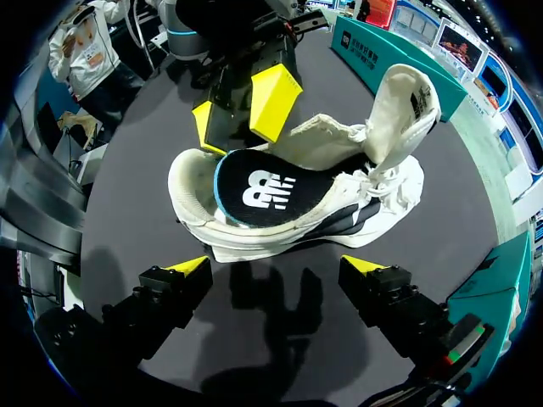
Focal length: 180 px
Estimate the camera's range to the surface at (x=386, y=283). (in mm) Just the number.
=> 60
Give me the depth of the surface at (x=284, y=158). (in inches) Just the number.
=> 6.1
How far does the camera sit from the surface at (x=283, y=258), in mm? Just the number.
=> 187
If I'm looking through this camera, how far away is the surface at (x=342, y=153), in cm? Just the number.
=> 14.7
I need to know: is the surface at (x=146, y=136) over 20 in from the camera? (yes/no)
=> no
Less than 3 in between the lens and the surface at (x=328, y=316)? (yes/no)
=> no
